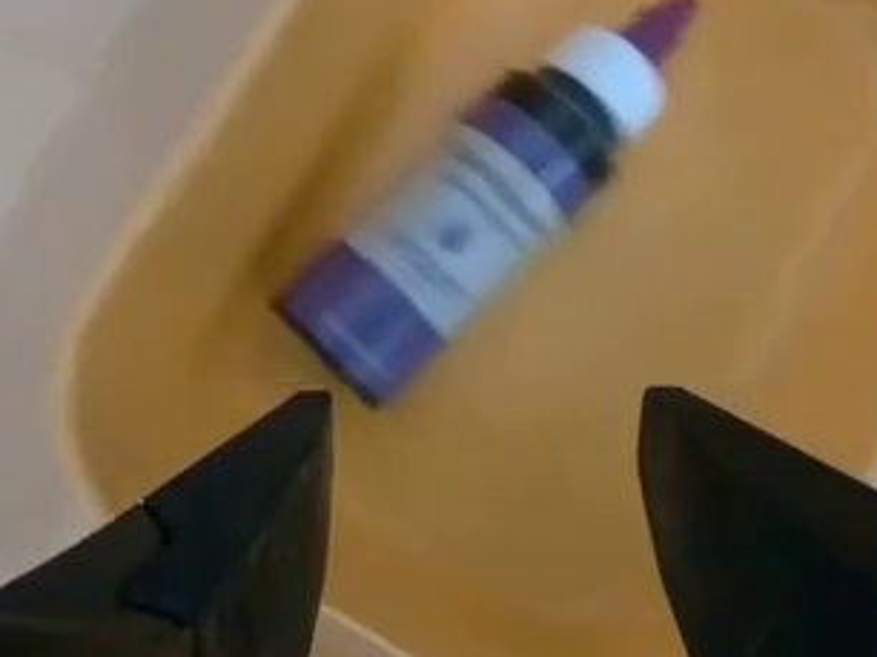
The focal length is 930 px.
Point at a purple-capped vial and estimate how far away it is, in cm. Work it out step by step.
Location: (396, 285)
Edge pixels: (457, 126), (559, 230)
Size in the image = √((559 - 457)² + (230 - 126)²) = 146 px
Real size ≈ 3.1 cm
Distance = focal length · real size / size in the image = 930 · 3.1 / 146 = 19.7 cm
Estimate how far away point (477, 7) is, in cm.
23.1
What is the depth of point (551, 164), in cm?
19.5
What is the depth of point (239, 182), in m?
0.17
